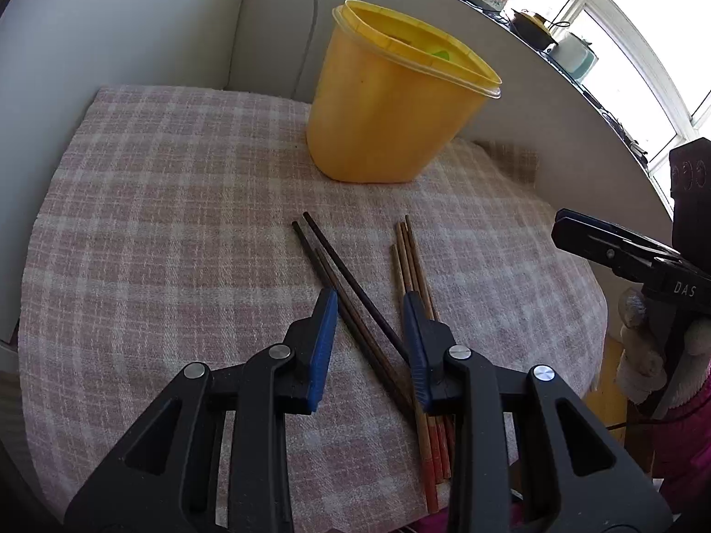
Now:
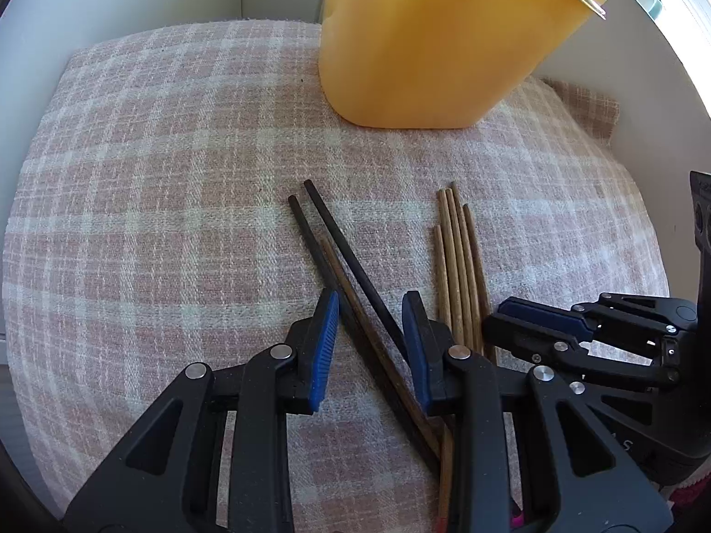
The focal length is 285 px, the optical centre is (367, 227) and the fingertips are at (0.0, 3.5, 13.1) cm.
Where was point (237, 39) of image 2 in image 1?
[245, 109]
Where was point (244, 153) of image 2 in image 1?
[261, 192]
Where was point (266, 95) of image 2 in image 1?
[272, 155]
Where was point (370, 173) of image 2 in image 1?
[344, 210]
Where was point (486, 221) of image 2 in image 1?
[424, 242]
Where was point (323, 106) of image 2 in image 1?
[311, 165]
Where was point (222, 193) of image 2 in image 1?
[247, 217]
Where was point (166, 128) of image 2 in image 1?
[200, 168]
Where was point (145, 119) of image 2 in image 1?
[181, 159]
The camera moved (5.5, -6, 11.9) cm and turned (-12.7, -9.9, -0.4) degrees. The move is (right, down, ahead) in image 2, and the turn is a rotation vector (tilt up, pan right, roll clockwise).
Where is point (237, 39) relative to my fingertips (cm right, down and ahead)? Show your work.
Match in image 1: (245, 109)
Lens distortion: too large to triangulate
Estimated depth ~ 16.6 cm
Right of the camera ~ -10.0 cm
Down from the camera ~ -14.4 cm
Offset = (right, down, depth) - fingertips = (-10.0, -14.4, 16.6) - (0.0, 3.5, 13.1) = (-10.0, -17.9, 3.5) cm
Between the fingers? no
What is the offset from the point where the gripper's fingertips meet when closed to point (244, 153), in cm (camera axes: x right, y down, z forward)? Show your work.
Match in image 1: (261, 192)
Lens distortion: too large to triangulate
Estimated depth ~ 13.3 cm
Right of the camera ~ -6.3 cm
Down from the camera ~ -3.8 cm
Offset = (right, down, depth) - fingertips = (-6.3, -3.8, 13.3) - (0.0, 3.5, 13.1) = (-6.3, -7.3, 0.2) cm
Between the fingers? no
